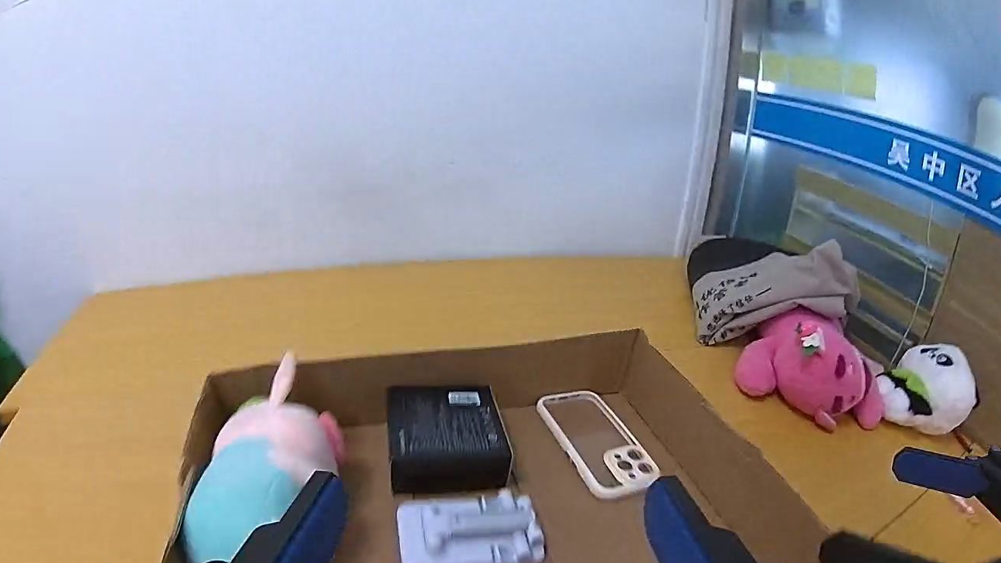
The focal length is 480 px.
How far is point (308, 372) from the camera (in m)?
0.406
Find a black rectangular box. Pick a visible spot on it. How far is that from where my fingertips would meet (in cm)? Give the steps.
Where the fingertips would meet: at (492, 471), depth ≈ 13.1 cm
Black rectangular box: at (445, 432), depth ≈ 39.3 cm
Ahead = object depth − fingertip depth = 39.3 − 13.1 = 26.2 cm
Right of the fingertips ≈ -4.0 cm
Down from the fingertips ≈ 3.6 cm
Distance = √(ahead² + right² + down²) = √(26.2² + (-4.0)² + 3.6²) = 26.7 cm
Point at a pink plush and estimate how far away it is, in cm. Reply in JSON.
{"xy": [801, 355], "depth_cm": 50.1}
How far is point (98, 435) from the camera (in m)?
0.390
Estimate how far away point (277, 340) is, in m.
0.602
